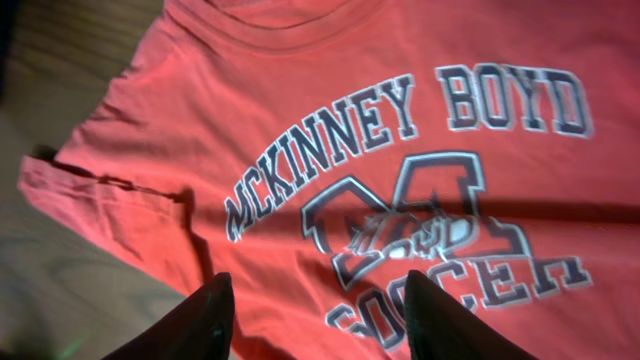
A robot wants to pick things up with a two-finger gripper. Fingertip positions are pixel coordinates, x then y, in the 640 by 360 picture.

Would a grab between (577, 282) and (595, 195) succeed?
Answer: No

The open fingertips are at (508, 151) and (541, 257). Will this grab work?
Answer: No

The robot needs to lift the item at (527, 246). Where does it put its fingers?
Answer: [[399, 198], [401, 260]]

